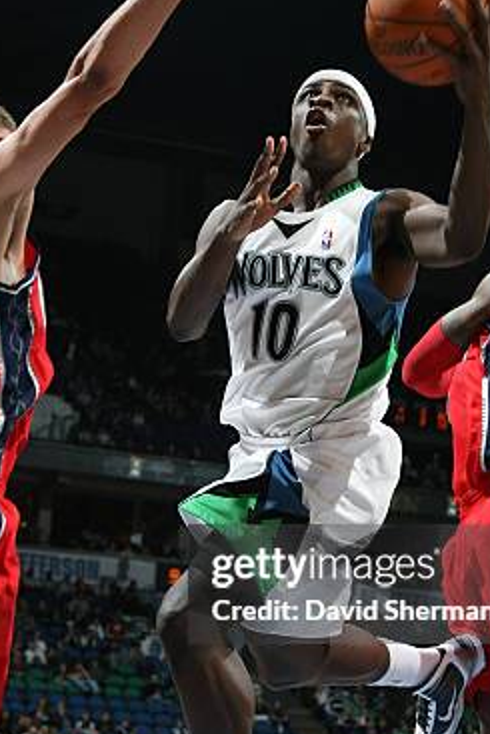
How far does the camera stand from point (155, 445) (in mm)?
25109

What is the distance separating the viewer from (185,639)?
4202mm

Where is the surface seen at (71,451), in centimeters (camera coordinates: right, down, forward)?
(-265, 128, 2422)

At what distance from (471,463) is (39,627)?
58.5ft

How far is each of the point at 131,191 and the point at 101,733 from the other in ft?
32.9

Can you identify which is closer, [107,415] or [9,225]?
[9,225]

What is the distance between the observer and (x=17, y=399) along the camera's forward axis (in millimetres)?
3840

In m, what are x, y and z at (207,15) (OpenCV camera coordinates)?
(-0.50, -4.68, 21.12)

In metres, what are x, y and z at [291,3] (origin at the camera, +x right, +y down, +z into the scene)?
(0.61, -4.84, 21.09)

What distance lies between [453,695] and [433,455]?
22866 millimetres

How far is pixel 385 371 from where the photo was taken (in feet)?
15.2

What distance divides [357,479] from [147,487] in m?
20.9

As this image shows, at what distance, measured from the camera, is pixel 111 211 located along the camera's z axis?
26.1m

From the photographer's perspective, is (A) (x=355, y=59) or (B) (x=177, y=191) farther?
(B) (x=177, y=191)

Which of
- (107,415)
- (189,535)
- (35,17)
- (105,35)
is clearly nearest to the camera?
(105,35)

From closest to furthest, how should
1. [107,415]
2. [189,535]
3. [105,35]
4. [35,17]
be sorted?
[105,35] → [189,535] → [35,17] → [107,415]

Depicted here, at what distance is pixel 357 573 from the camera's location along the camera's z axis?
505 centimetres

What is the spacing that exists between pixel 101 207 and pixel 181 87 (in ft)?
11.2

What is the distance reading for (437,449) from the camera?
90.5 feet

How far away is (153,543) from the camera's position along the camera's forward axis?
86.8ft

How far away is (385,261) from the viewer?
4565 millimetres

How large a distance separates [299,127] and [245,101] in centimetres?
1931

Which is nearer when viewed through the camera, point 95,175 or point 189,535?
point 189,535
